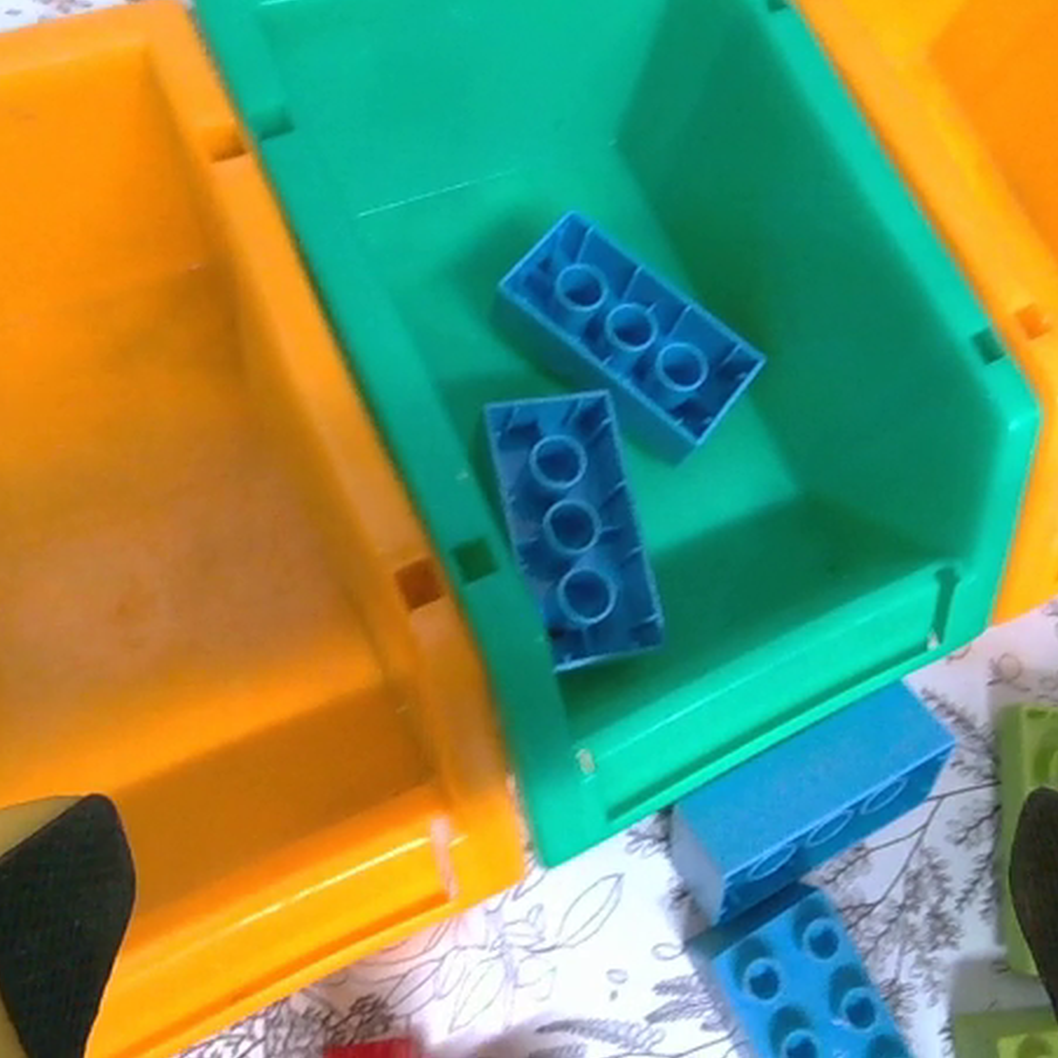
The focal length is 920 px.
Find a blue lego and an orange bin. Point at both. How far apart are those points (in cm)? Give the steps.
Blue lego: pixel (598, 319), depth ≈ 23.6 cm
Orange bin: pixel (113, 553), depth ≈ 21.3 cm
Difference across the image ≈ 12.9 cm
Depth difference = 23.6 - 21.3 = 2.3 cm
Total distance = √(difference across the image² + depth difference²) = √(12.9² + 2.3²) = 13.1 cm
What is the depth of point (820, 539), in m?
0.245
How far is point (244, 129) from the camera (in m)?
0.166
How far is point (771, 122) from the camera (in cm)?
20.4
